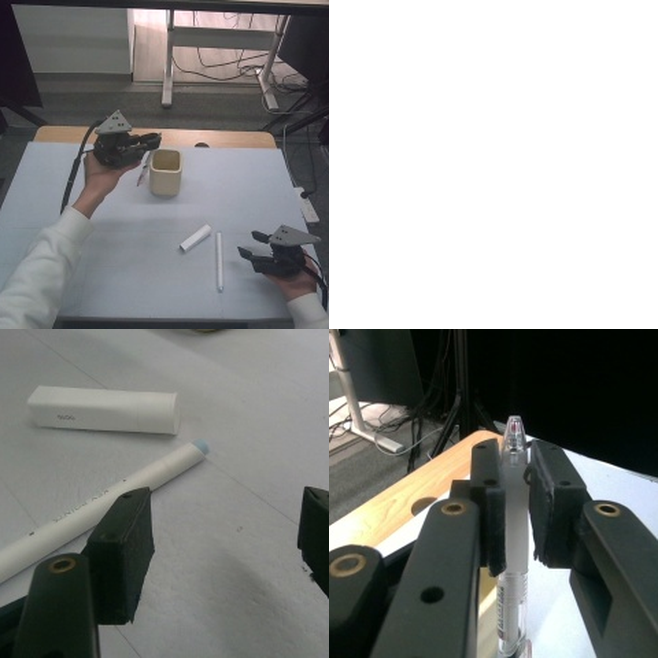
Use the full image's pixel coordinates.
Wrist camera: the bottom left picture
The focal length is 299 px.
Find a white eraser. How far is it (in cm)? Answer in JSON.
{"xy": [101, 410], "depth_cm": 17.3}
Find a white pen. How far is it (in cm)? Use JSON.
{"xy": [74, 516], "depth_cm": 13.7}
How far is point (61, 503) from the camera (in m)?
0.154
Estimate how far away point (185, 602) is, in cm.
12.5
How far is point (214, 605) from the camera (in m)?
0.125
